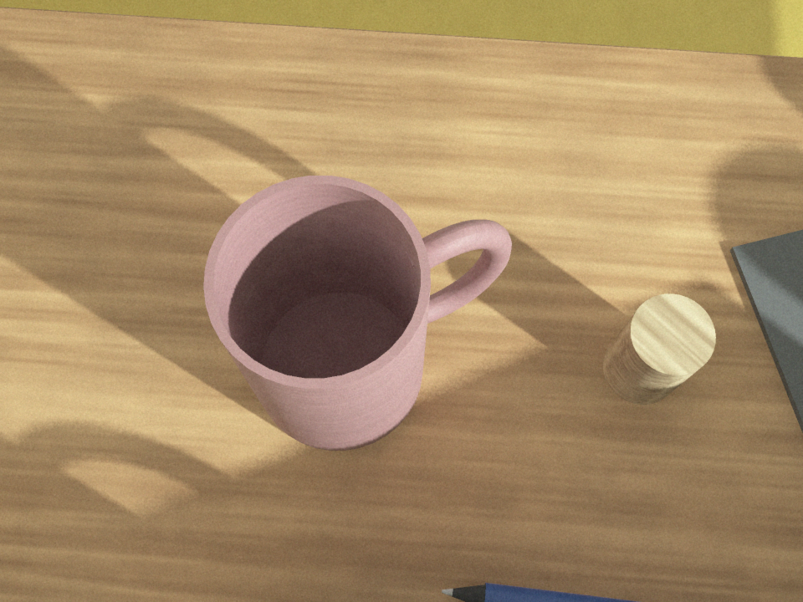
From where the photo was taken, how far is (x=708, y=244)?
15.90 inches

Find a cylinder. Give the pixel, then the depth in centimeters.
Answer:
(659, 349), 33.8 centimeters

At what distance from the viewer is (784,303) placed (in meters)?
0.391

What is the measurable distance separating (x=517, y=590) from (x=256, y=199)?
17.4 cm

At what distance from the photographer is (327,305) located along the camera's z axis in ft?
1.281

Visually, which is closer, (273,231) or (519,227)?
(273,231)

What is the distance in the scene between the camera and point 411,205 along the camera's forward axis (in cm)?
40.9

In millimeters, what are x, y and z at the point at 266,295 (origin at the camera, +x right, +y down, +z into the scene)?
(-51, -2, 356)

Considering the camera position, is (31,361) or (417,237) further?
(31,361)

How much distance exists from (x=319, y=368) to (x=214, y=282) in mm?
105

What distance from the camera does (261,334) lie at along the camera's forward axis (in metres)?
0.373

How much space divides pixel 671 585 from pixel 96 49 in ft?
1.110

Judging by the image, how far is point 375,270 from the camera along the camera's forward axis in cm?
35.6

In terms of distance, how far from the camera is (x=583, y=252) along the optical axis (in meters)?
0.403

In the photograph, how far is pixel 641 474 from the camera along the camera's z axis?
0.373 metres

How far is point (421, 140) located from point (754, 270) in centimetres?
15.3

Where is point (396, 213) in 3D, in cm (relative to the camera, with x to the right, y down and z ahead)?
(-0.1, -2.7, 29.1)

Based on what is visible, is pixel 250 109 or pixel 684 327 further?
pixel 250 109
